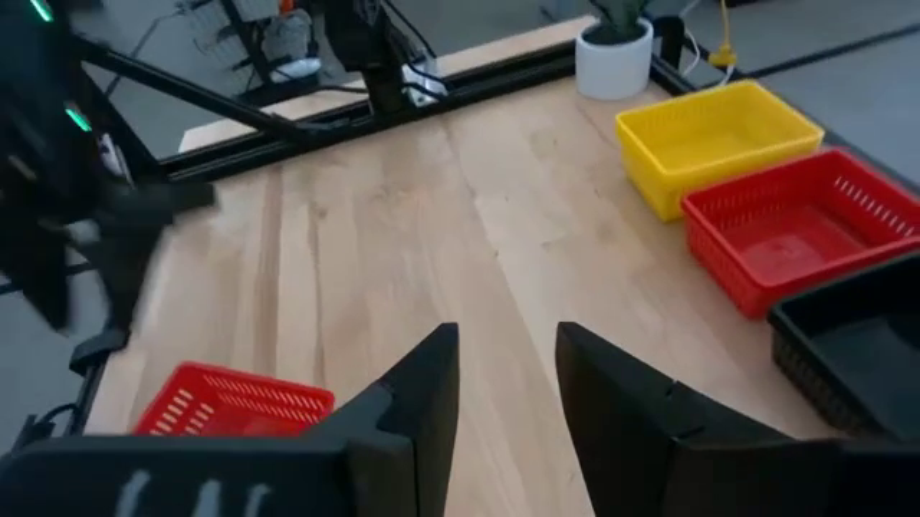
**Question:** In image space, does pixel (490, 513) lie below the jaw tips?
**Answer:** yes

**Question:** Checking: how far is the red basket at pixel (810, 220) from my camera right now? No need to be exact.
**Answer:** ~17 inches

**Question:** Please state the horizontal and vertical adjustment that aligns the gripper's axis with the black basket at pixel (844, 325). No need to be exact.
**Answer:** right by 11 inches; down by 4 inches

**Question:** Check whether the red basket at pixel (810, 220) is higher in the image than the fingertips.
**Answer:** yes

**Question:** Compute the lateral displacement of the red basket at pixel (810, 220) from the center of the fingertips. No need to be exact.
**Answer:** right by 12 inches

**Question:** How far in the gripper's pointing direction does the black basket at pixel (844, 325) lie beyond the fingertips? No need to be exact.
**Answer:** ~9 inches

